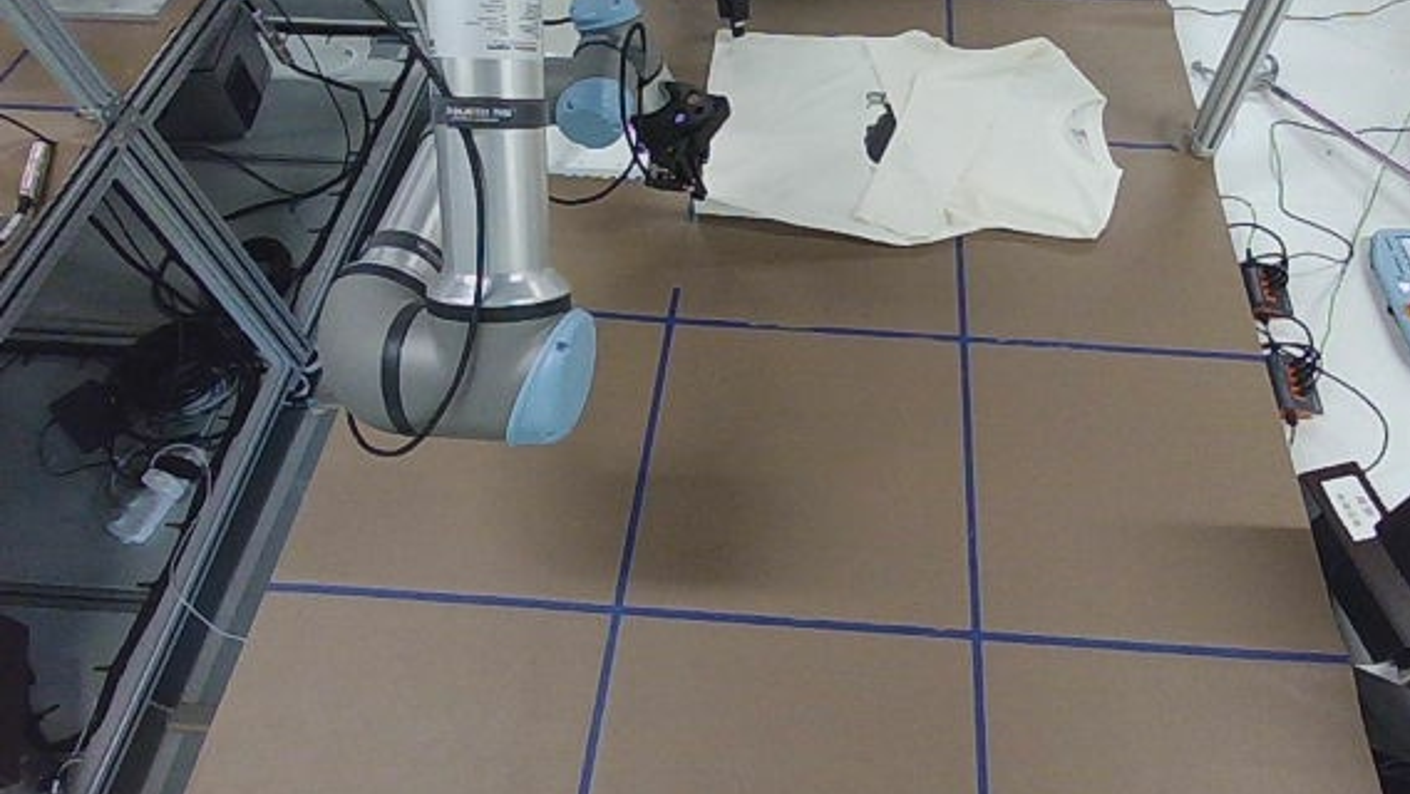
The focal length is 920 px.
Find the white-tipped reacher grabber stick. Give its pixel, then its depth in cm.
(1269, 73), 169.6 cm
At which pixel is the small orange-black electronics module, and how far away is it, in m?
(1267, 286), 1.382 m
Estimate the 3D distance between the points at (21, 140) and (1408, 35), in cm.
248.7
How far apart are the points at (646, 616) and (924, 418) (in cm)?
41.8
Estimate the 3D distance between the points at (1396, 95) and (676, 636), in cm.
162.6
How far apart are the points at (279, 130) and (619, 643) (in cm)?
217.1
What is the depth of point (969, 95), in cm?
152.4
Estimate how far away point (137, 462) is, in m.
1.91
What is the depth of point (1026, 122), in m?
1.47
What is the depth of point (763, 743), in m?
0.94
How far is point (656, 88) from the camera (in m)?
1.12
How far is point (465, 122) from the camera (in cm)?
68.9
